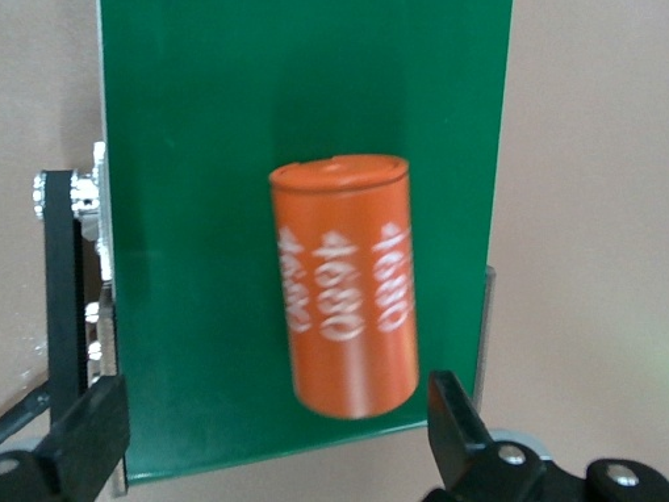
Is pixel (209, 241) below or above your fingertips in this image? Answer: Above
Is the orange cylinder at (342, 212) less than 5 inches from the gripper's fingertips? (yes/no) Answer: Yes
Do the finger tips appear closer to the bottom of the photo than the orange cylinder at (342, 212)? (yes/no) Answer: Yes
